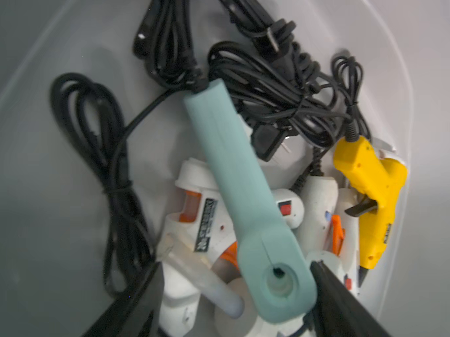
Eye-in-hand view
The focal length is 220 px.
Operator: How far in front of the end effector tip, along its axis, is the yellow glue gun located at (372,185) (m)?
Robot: Estimated 0.110 meters.
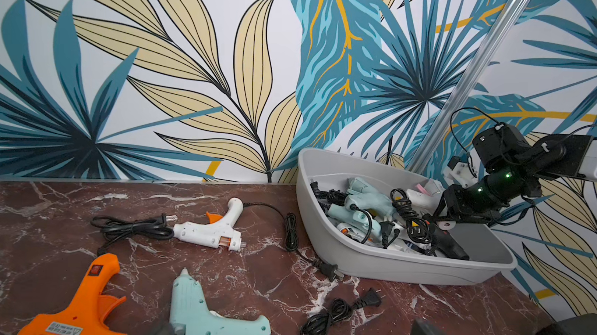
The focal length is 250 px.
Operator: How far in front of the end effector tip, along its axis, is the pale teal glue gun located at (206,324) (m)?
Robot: Estimated 0.124 meters.
